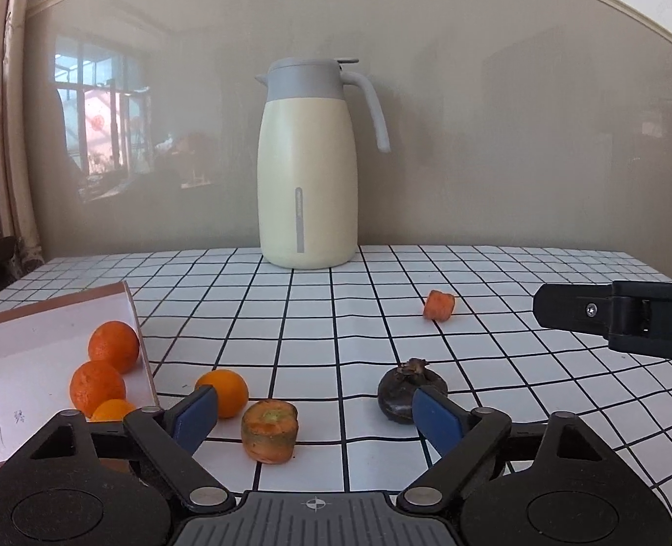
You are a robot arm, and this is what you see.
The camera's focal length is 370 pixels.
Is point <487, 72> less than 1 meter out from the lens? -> yes
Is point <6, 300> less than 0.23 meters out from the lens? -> no
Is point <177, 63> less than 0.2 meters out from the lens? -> no
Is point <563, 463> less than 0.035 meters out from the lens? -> no
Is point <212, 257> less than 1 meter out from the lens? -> yes
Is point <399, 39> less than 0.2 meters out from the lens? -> no
